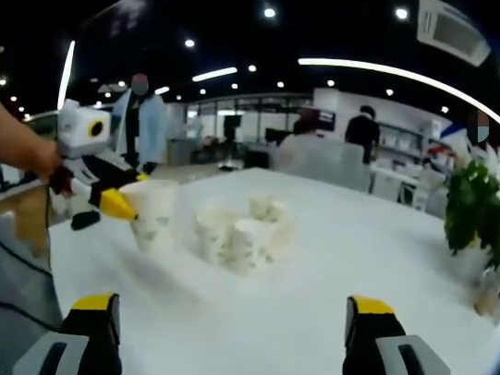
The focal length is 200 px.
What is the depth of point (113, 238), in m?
0.409
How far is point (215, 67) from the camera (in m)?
3.809
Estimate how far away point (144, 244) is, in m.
0.226
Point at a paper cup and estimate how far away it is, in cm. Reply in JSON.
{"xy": [212, 223], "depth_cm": 32.9}
